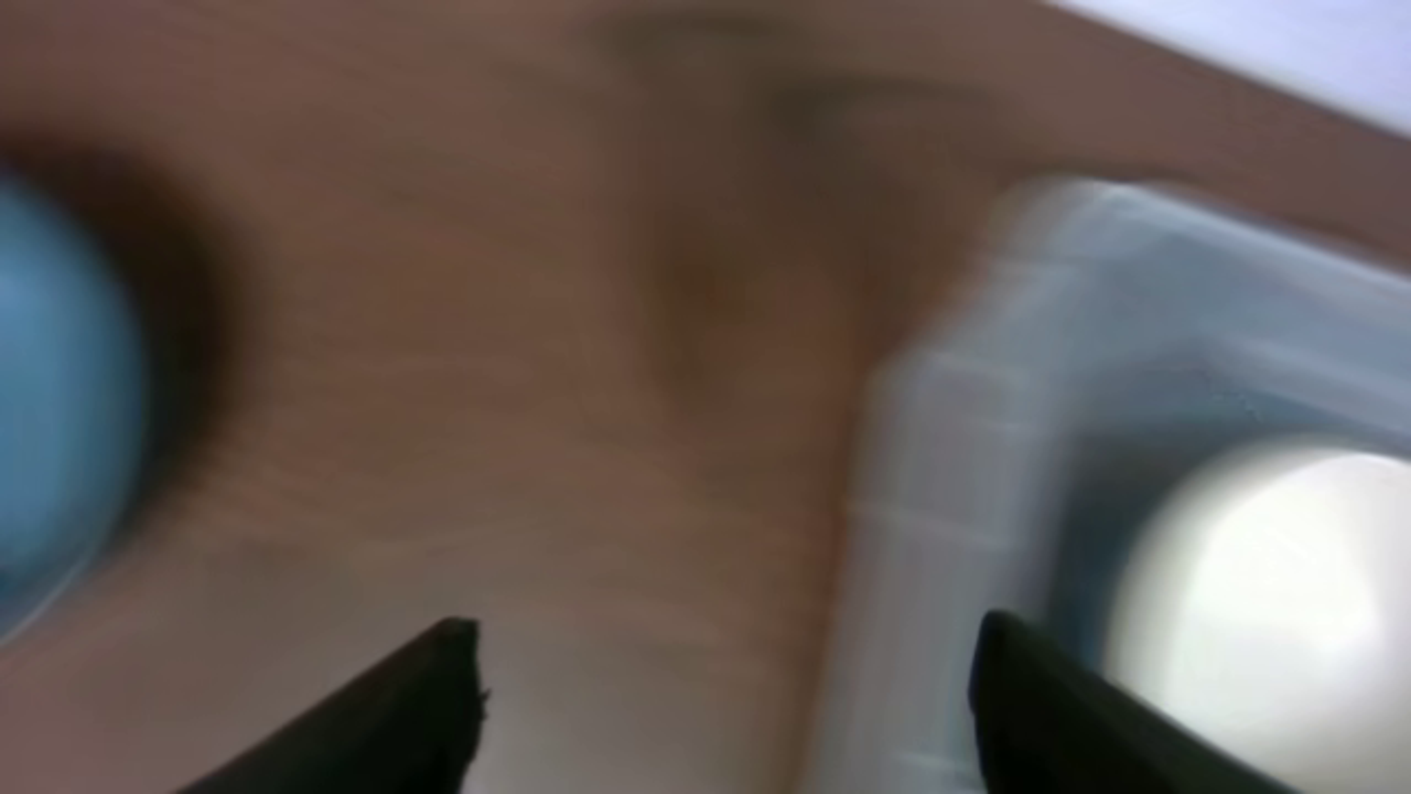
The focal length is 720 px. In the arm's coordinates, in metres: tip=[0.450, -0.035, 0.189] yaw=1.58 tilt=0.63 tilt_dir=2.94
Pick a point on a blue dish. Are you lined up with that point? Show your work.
Blue dish: at (71, 331)
Where the gripper would land if lowered straight down: (631, 559)
Gap right in the picture ≈ -0.218 m
Gap up in the picture ≈ 0.083 m
Picture right, in the arm's axes = (cos(yaw), sin(yaw)) = (cos(1.58), sin(1.58)) = (-0.009, 1.000)
Picture up, in the arm's axes = (-sin(yaw), cos(yaw)) = (-1.000, -0.009)
Move = gap right × picture right + gap up × picture up = -0.218 × (-0.009, 1.000) + 0.083 × (-1.000, -0.009) = (-0.081, -0.219) m
New position = tip + move = (0.450, -0.035) + (-0.081, -0.219) = (0.369, -0.254) m
Length of the move = √((-0.081)² + (-0.219)²) = 0.233 m
Lined up (within 0.02 m)? 0.233 ≥ 0.02, so no
